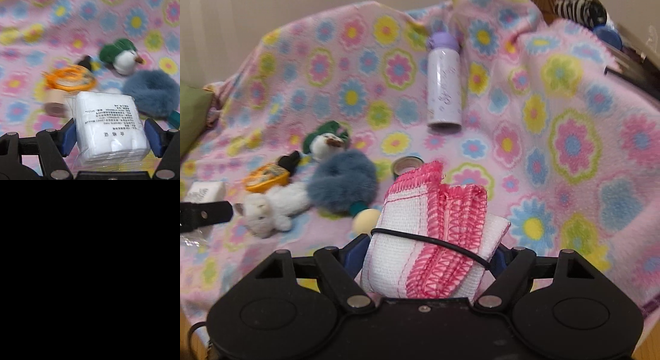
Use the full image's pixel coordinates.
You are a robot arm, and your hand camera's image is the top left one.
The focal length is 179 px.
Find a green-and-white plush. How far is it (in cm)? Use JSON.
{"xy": [124, 58], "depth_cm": 34.5}
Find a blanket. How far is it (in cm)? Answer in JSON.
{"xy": [16, 31], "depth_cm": 38.6}
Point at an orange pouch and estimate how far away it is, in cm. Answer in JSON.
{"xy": [70, 81], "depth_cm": 27.9}
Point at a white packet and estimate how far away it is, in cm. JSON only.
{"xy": [110, 128], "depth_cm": 12.0}
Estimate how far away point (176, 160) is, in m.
0.07
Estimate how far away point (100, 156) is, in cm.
10.8
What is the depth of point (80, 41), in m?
0.42
